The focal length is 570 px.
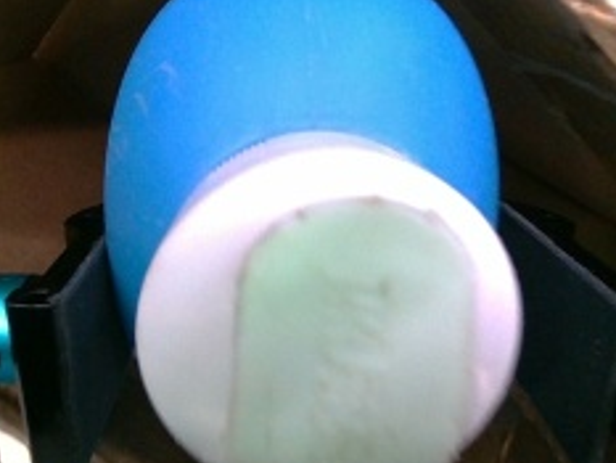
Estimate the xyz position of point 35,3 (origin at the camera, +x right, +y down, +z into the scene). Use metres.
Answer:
(-0.085, -0.071, 0.171)

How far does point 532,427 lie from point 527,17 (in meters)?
0.089

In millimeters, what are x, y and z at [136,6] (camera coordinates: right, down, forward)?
(-65, -85, 211)

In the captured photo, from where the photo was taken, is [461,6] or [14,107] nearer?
[461,6]

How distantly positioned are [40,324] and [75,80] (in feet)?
0.580

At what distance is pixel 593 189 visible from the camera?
11.5cm

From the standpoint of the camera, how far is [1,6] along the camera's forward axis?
14.4 centimetres

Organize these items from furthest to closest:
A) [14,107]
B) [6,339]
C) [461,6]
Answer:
1. [14,107]
2. [461,6]
3. [6,339]

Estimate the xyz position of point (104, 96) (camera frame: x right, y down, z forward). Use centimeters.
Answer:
(-8.1, -5.4, 22.0)

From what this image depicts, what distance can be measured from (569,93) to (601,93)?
0.033 feet

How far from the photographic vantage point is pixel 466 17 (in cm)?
10.5

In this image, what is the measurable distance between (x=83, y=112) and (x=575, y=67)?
0.558 feet

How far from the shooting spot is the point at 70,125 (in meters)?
0.183

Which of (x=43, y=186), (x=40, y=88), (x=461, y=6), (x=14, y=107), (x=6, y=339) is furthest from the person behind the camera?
(x=40, y=88)

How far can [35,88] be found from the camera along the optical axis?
18.6 centimetres

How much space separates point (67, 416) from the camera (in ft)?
0.224

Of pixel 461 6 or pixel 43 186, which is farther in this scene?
pixel 43 186

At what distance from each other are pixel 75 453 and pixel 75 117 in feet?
0.488

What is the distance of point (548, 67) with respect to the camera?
0.304ft

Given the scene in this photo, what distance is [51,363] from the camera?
0.067 metres

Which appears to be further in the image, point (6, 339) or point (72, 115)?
point (72, 115)

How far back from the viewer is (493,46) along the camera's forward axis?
10.5cm

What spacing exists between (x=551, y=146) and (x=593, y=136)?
0.085 ft
